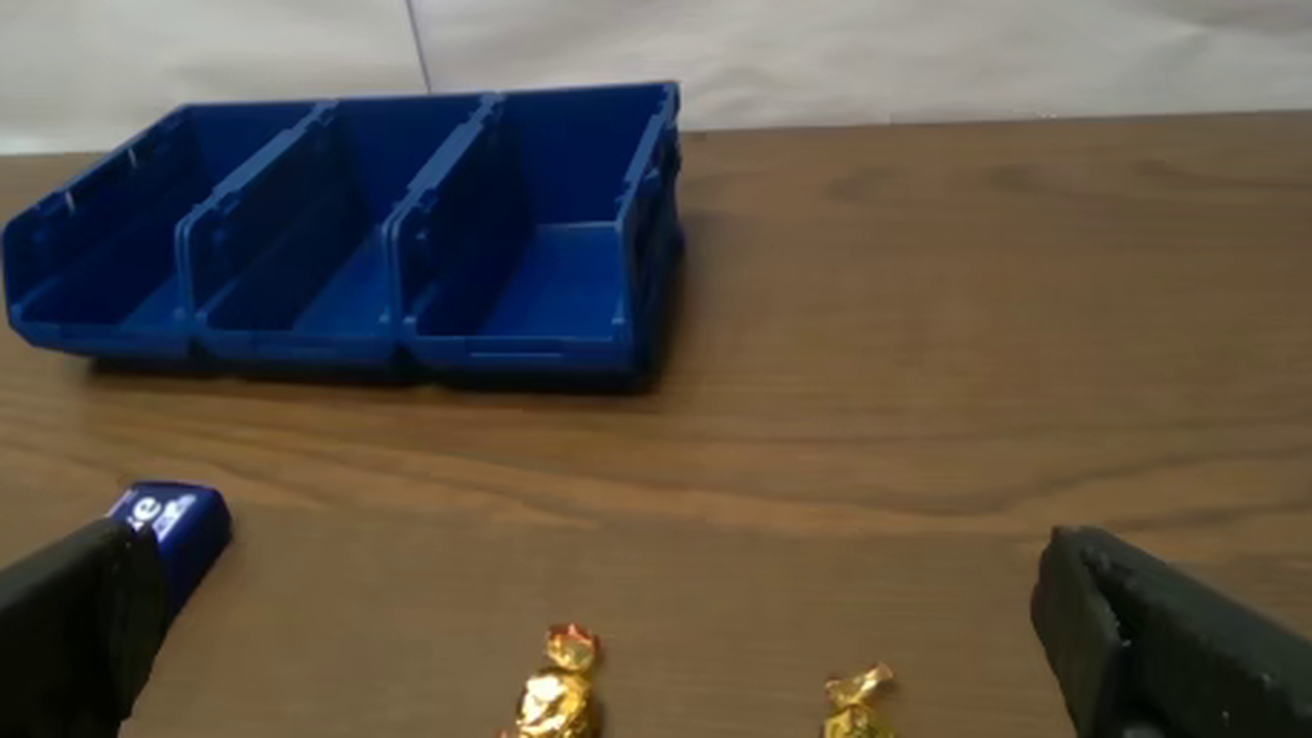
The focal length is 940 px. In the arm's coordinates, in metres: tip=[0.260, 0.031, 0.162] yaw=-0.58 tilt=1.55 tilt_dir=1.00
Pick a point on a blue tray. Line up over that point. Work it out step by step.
Blue tray: pixel (394, 234)
Where the gripper would land: below the image
Error right in the image ~ -0.109 m
Error up in the image ~ 0.262 m
Image right, in the arm's axes = (cos(yaw), sin(yaw)) = (cos(-0.58), sin(-0.58)) = (0.836, -0.548)
Image up, in the arm's axes = (-sin(yaw), cos(yaw)) = (0.548, 0.836)
Move = error right * image right + error up * image up = -0.109 * (0.836, -0.548) + 0.262 * (0.548, 0.836) = (0.052, 0.279) m
New position = tip + move = (0.260, 0.031) + (0.052, 0.279) = (0.312, 0.310) m
Distance to move = sqrt(0.052**2 + 0.279**2) = 0.284 m
Lined up before the move (within 0.02 m)? 0.284 >= 0.02, so no
